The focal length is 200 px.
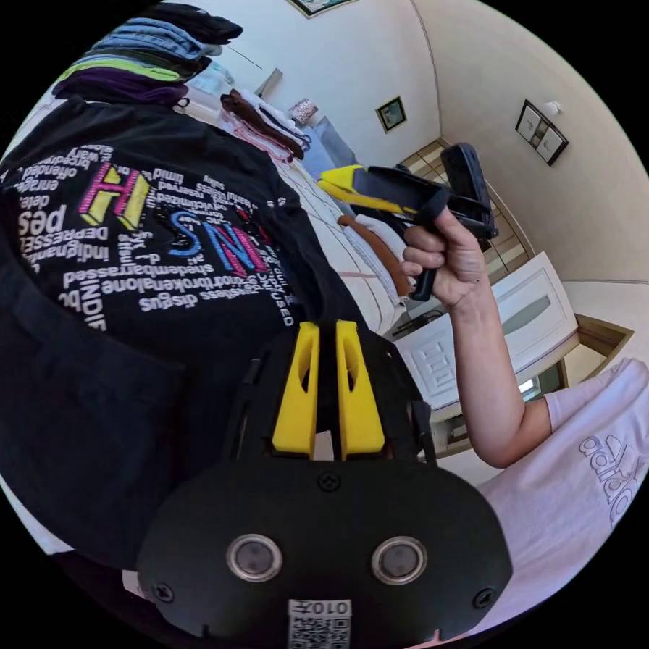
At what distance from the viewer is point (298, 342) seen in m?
0.10

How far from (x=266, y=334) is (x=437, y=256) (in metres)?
0.19

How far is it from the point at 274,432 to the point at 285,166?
3.221ft

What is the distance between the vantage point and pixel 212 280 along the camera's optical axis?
162 millimetres

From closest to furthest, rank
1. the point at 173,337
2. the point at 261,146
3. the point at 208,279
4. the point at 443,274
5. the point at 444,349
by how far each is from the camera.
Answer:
the point at 173,337 < the point at 208,279 < the point at 443,274 < the point at 261,146 < the point at 444,349

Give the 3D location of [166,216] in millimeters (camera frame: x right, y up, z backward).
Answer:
(-152, 104, -143)

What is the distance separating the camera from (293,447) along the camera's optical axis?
0.06 meters

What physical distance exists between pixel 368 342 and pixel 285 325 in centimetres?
12.9

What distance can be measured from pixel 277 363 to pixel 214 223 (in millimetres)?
198

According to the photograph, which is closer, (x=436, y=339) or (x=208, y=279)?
(x=208, y=279)

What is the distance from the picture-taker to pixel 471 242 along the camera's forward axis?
0.15 meters

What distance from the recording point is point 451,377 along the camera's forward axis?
2322mm

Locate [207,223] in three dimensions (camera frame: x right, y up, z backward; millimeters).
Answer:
(-129, 112, -185)

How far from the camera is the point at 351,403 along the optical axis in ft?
0.25

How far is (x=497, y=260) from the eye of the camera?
2985mm

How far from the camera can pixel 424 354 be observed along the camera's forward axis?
2527 mm

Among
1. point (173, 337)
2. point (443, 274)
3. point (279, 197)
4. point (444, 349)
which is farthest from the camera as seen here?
point (444, 349)

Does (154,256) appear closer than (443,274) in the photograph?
Yes

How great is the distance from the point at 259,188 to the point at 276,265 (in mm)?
228

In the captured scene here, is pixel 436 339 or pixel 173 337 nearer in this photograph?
pixel 173 337

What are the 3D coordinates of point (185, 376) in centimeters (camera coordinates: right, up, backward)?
(-9.3, -3.5, -11.4)

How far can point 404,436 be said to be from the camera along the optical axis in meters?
0.06

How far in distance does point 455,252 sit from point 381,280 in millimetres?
601
